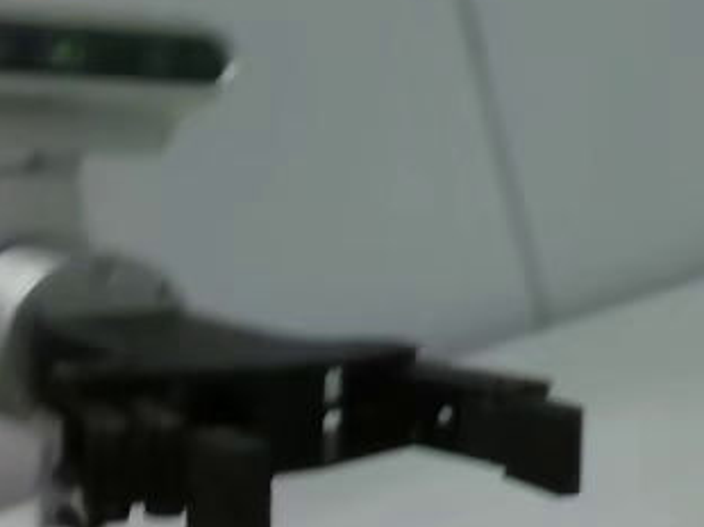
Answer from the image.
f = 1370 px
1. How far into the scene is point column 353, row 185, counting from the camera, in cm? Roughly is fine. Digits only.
87
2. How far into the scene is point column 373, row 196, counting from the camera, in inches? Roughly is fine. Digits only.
35
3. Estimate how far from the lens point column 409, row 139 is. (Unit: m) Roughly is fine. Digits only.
0.88
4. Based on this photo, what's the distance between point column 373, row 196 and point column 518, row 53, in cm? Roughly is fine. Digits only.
13
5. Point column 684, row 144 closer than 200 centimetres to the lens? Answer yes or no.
yes
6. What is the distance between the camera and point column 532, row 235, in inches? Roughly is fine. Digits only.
36
